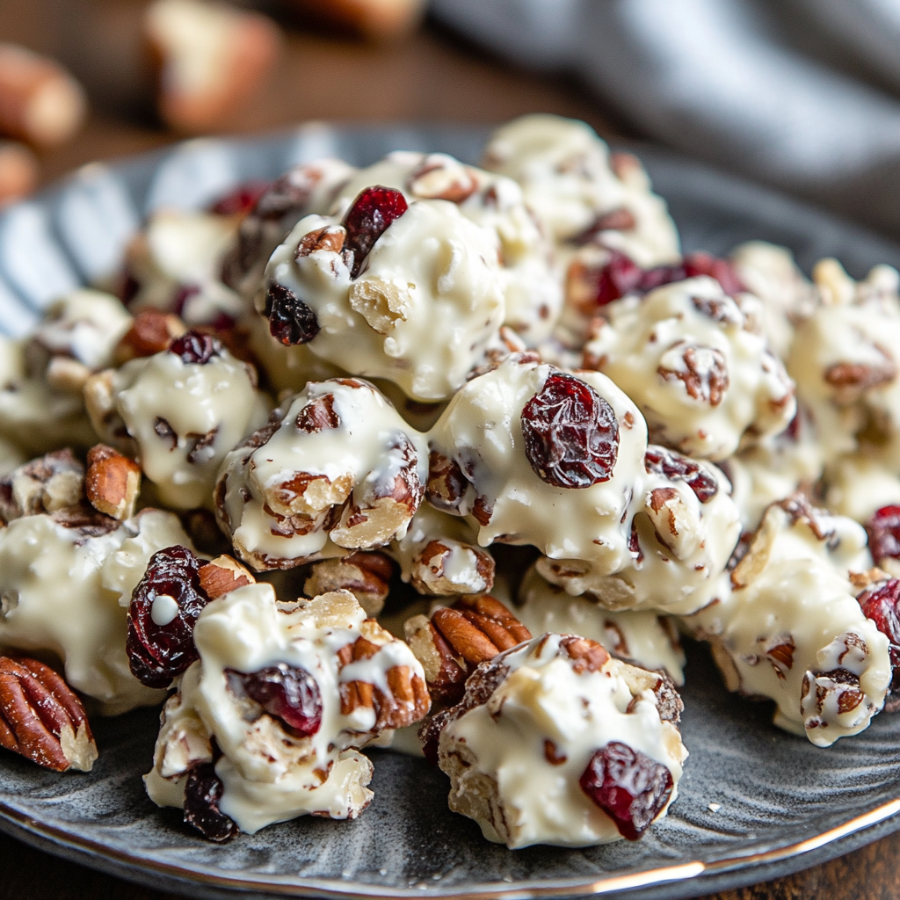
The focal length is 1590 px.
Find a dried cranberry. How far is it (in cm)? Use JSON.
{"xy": [173, 635], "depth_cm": 17.3}
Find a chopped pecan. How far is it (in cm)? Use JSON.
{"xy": [353, 578], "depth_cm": 18.2}
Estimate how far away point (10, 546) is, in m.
0.18
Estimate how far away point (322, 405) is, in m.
0.18
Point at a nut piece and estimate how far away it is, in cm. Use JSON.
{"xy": [461, 641], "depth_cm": 18.1}
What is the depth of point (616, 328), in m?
0.20
